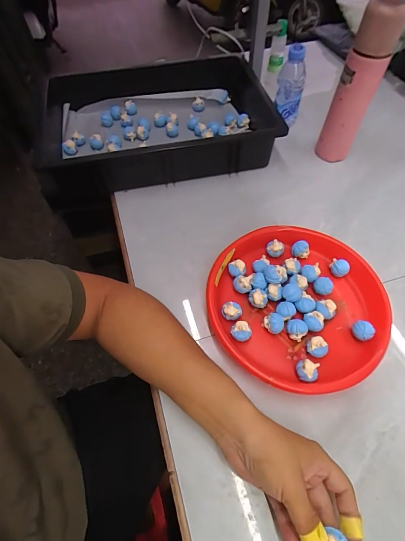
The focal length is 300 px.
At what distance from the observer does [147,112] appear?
709mm

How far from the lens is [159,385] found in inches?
14.16

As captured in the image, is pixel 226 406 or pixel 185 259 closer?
pixel 226 406

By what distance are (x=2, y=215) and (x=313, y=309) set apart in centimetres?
175.0

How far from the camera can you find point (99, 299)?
0.379 metres

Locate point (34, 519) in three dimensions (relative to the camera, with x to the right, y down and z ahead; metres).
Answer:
(-0.190, 0.281, 0.337)

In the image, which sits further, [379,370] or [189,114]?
[189,114]

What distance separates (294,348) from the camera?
419 mm

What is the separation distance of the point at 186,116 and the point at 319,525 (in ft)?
2.426

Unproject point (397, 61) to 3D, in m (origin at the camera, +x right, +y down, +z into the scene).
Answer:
(0.497, -0.531, 0.762)

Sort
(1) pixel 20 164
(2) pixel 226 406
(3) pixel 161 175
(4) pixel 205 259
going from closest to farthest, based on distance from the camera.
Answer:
(2) pixel 226 406
(4) pixel 205 259
(3) pixel 161 175
(1) pixel 20 164

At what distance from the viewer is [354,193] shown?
578mm

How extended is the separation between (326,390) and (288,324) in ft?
0.309

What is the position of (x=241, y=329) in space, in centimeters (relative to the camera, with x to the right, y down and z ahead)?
(5.4, 8.1, 40.8)

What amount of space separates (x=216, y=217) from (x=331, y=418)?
14.92 inches

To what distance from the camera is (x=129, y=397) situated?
0.651 metres

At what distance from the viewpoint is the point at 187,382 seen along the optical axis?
0.336m

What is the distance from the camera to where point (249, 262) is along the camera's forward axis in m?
0.496

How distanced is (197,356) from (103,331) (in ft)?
0.398

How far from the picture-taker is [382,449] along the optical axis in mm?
356

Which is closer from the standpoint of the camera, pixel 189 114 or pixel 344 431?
pixel 344 431

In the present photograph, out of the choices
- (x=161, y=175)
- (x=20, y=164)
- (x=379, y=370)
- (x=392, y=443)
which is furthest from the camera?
(x=20, y=164)

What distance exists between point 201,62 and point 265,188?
34.3cm
